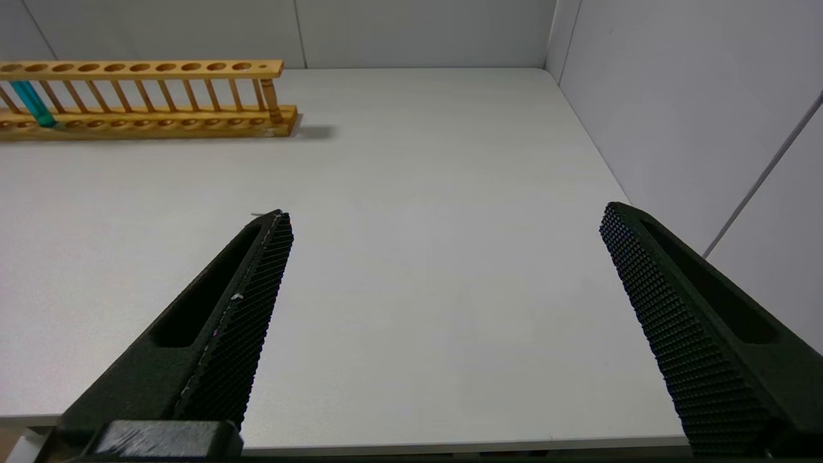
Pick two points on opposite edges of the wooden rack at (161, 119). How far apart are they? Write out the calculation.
Physical size ≈ 9.4 cm
Opposite edges: (147, 61), (148, 138)
Apparent size = √((148 − 147)² + (138 − 61)²) = 77 px
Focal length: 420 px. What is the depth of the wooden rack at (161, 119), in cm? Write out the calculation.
Distance = focal length × physical size ÷ apparent size = 420 × 9.4 ÷ 77 = 51.3 cm
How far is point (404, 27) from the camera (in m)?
0.715
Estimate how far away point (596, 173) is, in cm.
52.7
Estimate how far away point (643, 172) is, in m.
0.465
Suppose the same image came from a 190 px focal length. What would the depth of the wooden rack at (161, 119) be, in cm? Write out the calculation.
Distance = focal length × physical size ÷ apparent size = 190 × 9.4 ÷ 77 = 23.2 cm
